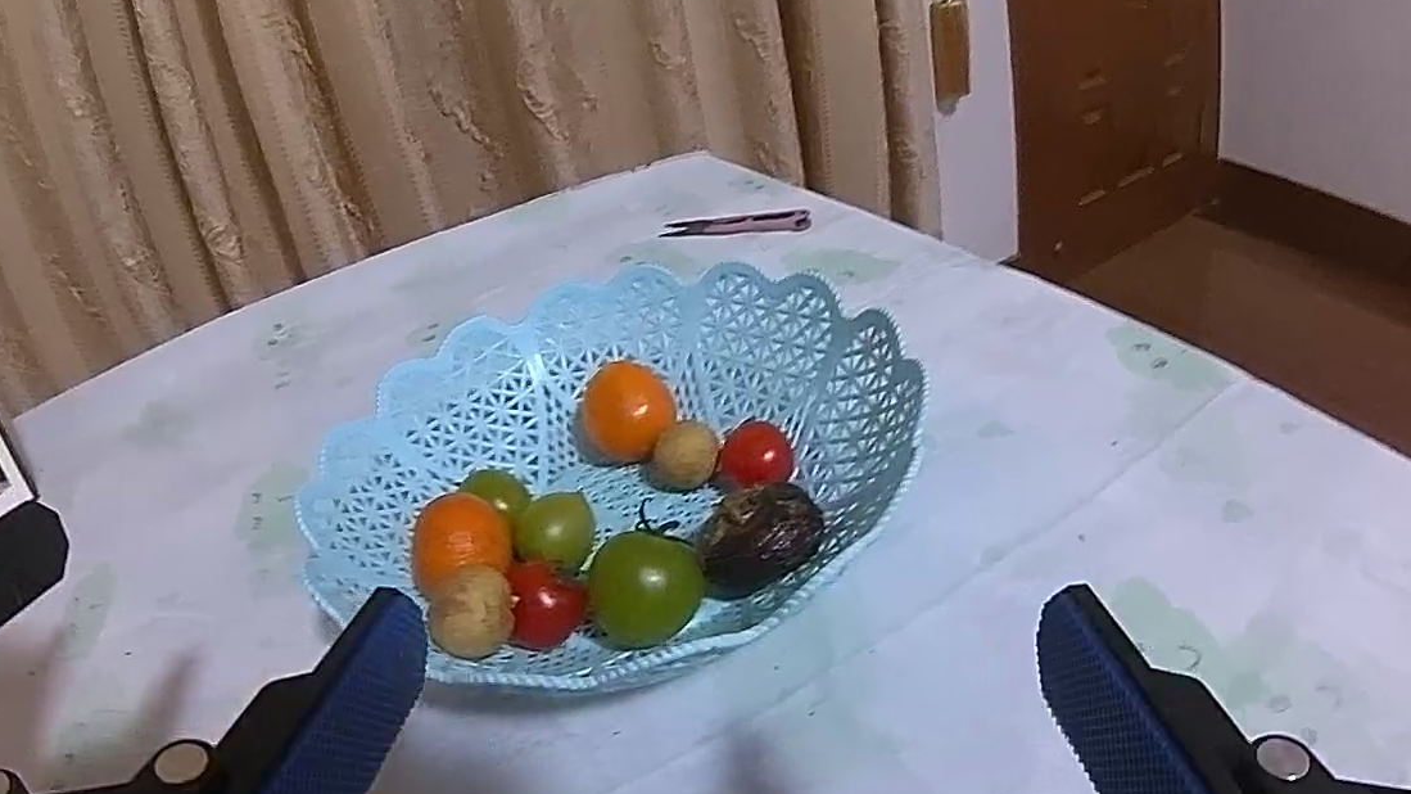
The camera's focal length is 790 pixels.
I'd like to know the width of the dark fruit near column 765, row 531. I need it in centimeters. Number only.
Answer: 3.9
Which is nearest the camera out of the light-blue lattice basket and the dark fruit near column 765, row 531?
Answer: dark fruit
